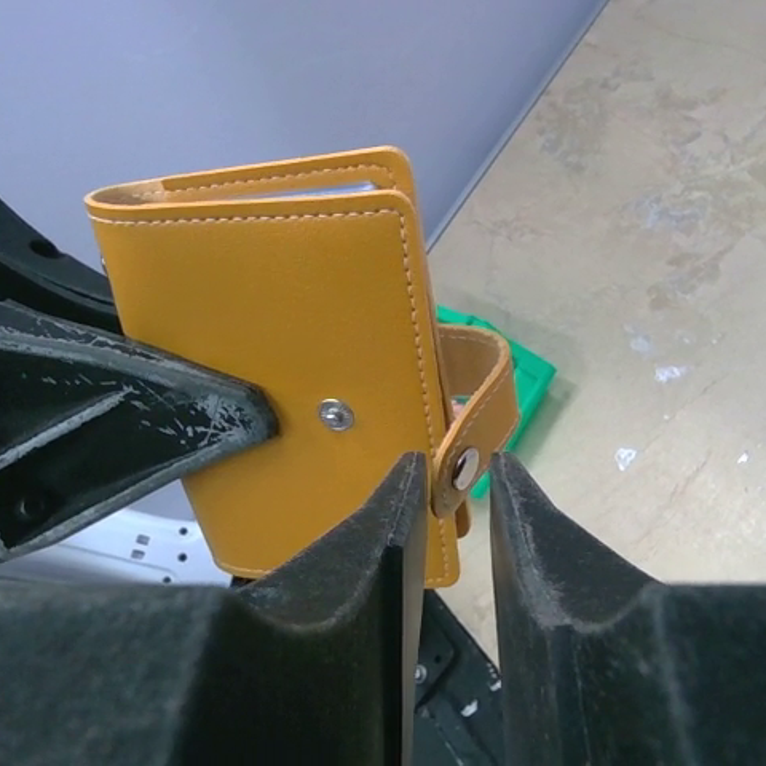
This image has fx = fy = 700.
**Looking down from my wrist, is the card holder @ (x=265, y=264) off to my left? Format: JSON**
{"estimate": true}

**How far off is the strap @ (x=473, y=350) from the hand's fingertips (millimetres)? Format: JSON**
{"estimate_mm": 31}

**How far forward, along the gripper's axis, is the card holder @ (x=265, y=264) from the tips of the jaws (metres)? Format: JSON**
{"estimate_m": 0.029}

